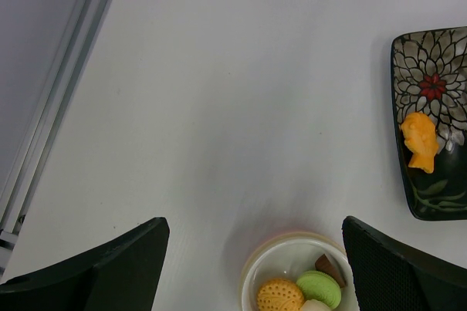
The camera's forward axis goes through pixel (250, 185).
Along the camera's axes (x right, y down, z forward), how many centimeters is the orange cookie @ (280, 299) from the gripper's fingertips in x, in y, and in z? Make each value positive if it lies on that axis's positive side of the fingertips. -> (2.7, 8.9, 13.7)
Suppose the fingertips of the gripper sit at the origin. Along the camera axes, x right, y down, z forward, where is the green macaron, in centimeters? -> (6.1, 7.4, 13.2)
